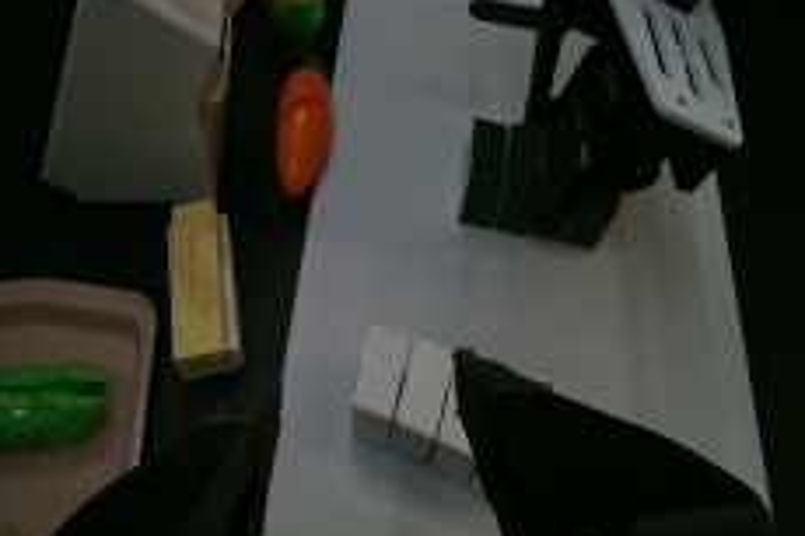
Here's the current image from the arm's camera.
range the large plate located at 54,499 to the green pea pod located at 12,401: 1.7 in.
the green pea pod located at 12,401 observed depth: 10.9 in.
estimated width of the yellow block located at 211,289: 1.3 in.
